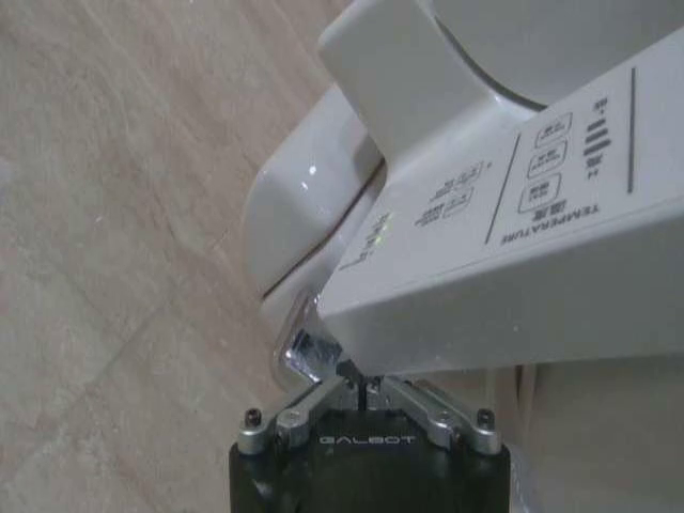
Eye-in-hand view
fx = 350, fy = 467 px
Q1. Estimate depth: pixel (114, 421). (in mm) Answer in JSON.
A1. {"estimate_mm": 280}

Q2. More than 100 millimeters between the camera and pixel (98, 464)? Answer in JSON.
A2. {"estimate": true}

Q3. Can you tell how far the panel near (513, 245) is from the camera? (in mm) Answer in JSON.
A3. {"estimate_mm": 96}

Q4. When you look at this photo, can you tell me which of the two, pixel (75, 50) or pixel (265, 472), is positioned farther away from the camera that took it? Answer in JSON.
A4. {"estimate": "pixel (75, 50)"}

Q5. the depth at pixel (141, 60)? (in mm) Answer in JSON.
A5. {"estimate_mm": 390}

